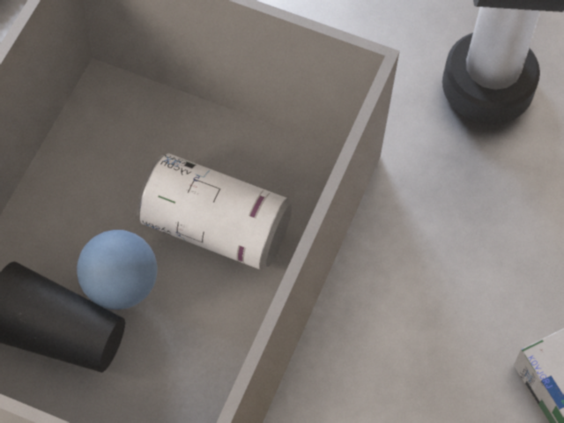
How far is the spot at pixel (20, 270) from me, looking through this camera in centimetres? 114.2 cm
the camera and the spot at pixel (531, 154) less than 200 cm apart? Yep
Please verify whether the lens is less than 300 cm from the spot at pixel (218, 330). Yep
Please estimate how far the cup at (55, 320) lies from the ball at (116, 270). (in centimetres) 6.4 cm
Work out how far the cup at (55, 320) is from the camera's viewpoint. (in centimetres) 112.0 cm
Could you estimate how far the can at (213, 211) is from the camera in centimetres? 117.1 cm
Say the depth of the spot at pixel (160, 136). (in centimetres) 127.8 cm
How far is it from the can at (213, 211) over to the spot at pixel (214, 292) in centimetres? 7.8 cm
